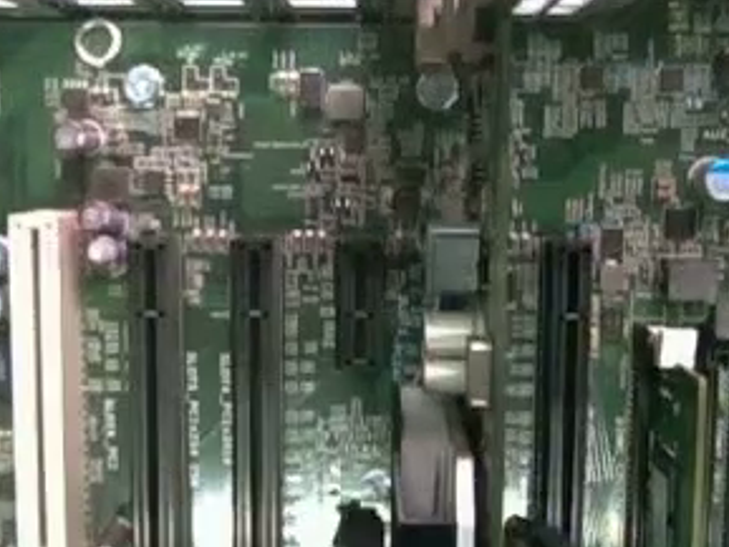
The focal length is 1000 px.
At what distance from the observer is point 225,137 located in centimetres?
19.8

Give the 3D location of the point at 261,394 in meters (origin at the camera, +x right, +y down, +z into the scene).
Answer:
(-0.021, 0.024, 0.204)

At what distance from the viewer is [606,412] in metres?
0.202

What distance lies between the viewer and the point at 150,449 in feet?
0.671

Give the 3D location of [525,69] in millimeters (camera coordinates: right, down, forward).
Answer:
(32, -41, 195)

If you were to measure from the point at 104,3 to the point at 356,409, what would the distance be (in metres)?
0.093

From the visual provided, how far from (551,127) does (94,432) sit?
0.363 feet

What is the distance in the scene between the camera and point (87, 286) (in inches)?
7.86

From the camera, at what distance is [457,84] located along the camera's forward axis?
0.640ft

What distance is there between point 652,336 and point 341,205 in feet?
0.215

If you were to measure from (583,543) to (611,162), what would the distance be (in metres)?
0.078

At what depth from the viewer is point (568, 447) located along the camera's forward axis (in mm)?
202

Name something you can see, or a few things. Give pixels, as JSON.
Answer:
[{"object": "gpu", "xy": [447, 457]}]

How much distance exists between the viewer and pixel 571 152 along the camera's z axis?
0.197 metres

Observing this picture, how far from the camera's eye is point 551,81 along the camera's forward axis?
0.195 m
